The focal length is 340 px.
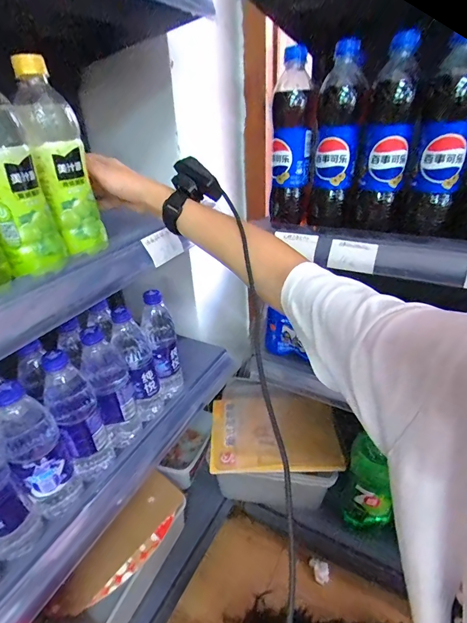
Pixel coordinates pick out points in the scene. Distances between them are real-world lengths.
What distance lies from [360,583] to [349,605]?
0.171 feet

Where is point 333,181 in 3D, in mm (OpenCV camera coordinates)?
(143, -185, 479)

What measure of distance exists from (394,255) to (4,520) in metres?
0.602

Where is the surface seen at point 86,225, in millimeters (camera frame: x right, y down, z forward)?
(-179, -105, 411)

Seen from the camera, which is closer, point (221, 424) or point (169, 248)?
point (169, 248)

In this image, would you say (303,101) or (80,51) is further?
(80,51)

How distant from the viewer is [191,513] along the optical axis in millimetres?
866

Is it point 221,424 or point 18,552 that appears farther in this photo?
point 221,424

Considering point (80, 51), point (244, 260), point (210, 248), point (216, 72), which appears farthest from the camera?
point (216, 72)

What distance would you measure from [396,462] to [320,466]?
1.770 ft

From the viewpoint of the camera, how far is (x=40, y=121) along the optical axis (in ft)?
1.151

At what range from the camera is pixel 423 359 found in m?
0.241

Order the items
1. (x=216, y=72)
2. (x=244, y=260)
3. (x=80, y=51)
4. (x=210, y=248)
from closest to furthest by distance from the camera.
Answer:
(x=244, y=260) < (x=210, y=248) < (x=80, y=51) < (x=216, y=72)

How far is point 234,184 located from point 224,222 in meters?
0.544

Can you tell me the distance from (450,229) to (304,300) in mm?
292

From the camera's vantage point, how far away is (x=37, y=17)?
1.907ft

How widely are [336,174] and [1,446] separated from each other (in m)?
0.552

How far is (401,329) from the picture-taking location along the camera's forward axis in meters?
0.257

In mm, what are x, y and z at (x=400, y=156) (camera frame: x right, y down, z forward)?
(214, -198, 431)

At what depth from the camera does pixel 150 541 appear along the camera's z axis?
2.246 feet

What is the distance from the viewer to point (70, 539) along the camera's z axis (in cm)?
70.0

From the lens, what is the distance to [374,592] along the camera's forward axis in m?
0.792

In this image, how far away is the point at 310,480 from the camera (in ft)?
2.413
